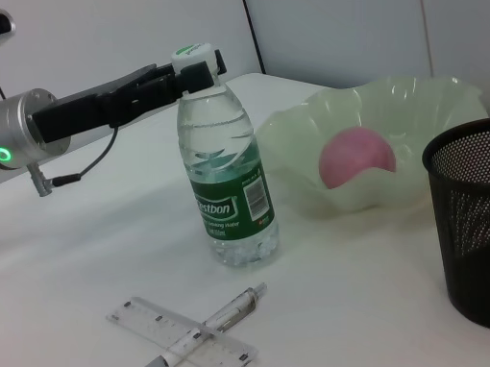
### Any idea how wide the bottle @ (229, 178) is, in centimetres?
5.8 cm

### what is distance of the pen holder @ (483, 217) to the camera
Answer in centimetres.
31.8 cm

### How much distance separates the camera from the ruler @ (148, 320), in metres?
0.449 m

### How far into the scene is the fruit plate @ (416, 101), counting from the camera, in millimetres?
592 mm

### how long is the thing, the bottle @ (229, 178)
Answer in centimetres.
17.7 cm

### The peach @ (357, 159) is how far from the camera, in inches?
19.4 in

